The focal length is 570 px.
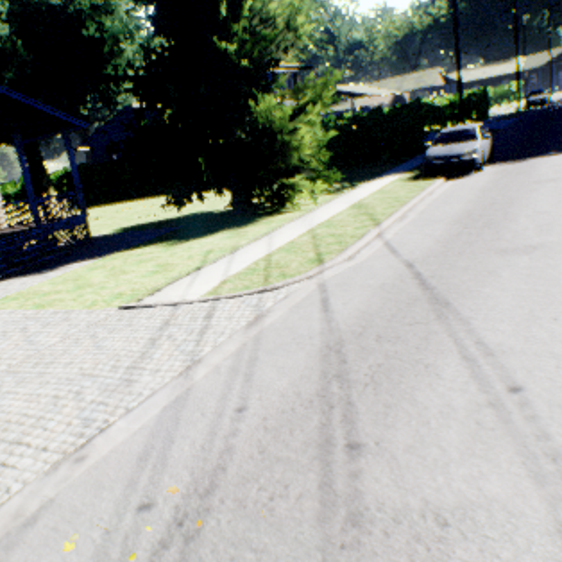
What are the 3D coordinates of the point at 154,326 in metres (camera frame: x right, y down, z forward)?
(-2.18, 0.79, 9.48)

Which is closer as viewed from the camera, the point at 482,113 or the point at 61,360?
the point at 61,360

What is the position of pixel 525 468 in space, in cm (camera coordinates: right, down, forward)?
(182, 146, 476)

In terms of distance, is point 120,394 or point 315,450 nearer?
point 315,450

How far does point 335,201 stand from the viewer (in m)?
20.8

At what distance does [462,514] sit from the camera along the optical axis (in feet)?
14.0

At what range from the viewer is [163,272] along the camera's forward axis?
14.0m

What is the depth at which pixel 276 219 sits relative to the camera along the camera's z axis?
19.7 meters

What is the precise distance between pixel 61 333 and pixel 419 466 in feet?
24.1

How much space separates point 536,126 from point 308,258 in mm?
32344

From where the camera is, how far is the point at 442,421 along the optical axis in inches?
219

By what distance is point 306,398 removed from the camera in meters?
6.30

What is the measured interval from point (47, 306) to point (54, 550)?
9.05 m

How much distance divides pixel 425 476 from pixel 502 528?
731 millimetres

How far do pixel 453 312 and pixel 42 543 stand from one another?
6105 millimetres

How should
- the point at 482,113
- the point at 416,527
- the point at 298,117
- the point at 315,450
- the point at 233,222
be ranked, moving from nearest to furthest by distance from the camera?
the point at 416,527 < the point at 315,450 < the point at 233,222 < the point at 298,117 < the point at 482,113

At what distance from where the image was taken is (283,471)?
4.98 meters

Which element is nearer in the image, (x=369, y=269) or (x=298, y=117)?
(x=369, y=269)

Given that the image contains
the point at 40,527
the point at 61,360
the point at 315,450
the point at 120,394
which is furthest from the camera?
the point at 61,360

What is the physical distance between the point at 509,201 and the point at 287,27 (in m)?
9.54

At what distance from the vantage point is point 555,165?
822 inches

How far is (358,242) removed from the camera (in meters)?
13.4

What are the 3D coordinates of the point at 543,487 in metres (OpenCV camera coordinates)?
(1.84, 1.52, 4.51)
